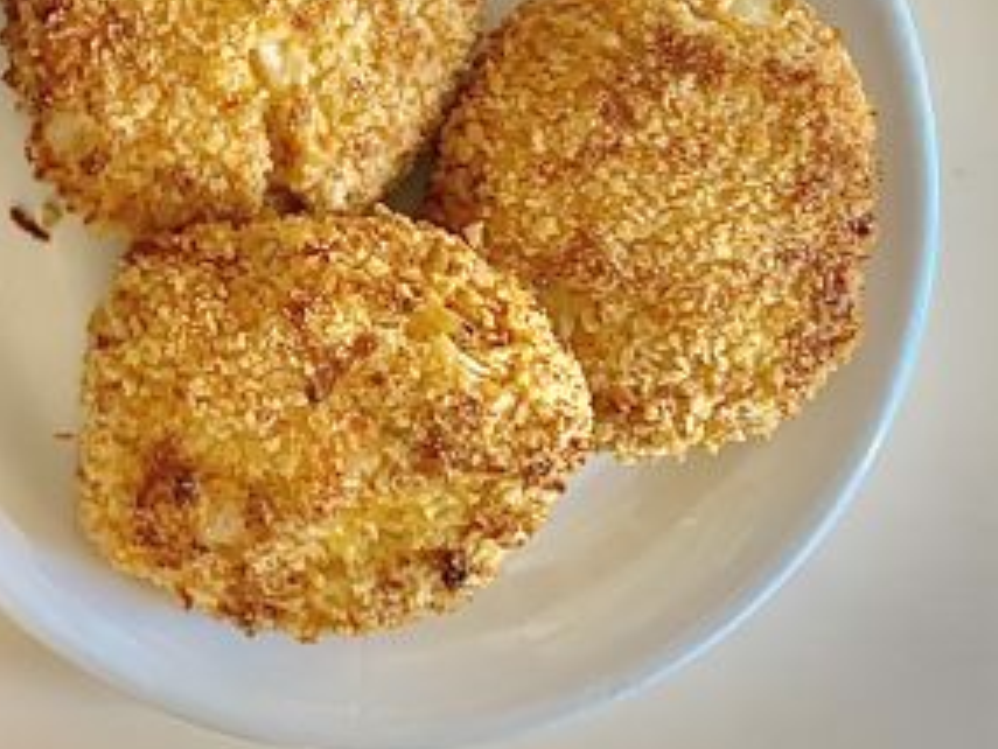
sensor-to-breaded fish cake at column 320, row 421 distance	61.8 centimeters
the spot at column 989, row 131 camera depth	69.6 centimeters
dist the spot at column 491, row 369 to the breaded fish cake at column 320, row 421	3.3 centimeters
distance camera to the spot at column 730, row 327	64.2 centimeters
